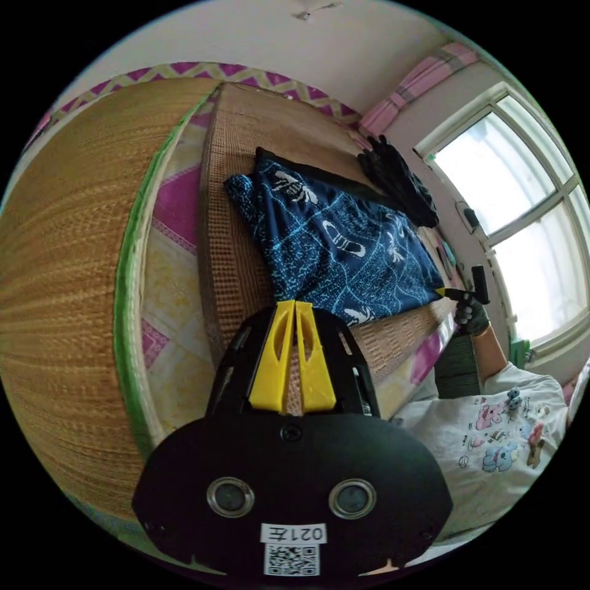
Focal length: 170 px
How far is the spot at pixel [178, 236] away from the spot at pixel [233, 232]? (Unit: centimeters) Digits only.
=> 8.5
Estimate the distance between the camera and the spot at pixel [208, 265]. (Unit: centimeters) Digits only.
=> 20.8
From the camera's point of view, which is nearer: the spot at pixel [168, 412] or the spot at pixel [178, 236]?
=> spot at pixel [168, 412]
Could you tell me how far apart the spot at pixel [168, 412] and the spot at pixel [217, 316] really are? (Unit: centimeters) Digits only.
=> 13.2
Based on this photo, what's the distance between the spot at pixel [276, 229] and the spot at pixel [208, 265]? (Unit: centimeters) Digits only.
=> 10.3
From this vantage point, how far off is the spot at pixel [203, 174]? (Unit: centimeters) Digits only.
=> 24.0
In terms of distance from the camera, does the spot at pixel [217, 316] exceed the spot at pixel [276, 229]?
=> no
